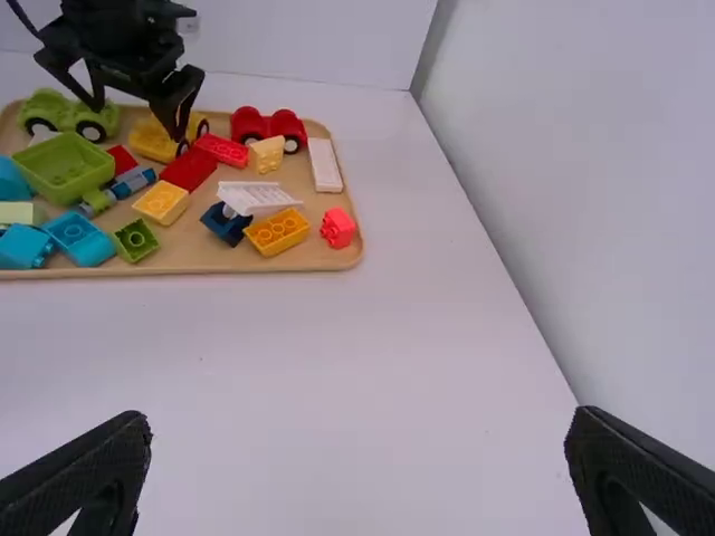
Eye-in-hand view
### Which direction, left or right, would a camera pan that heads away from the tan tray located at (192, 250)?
Right

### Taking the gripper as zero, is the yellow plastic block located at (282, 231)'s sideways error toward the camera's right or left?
Left

